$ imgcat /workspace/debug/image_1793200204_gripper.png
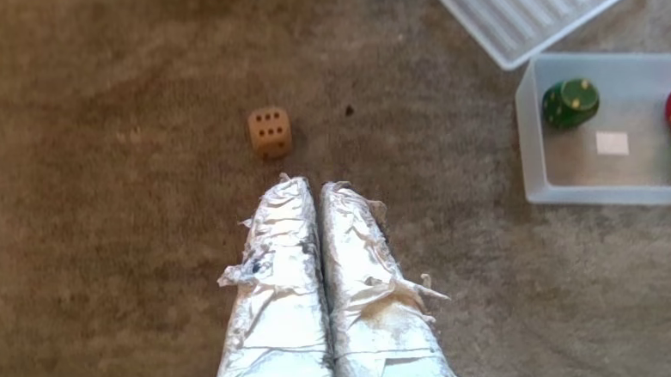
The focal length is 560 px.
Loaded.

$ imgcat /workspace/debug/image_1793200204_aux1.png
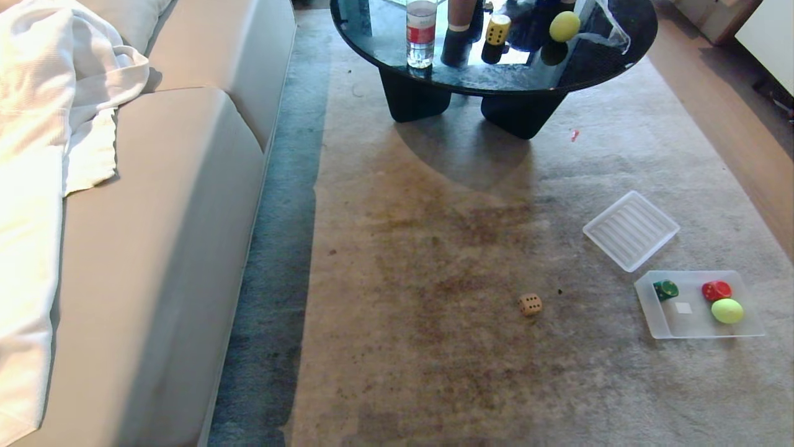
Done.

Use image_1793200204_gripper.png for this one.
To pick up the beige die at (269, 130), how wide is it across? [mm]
55 mm
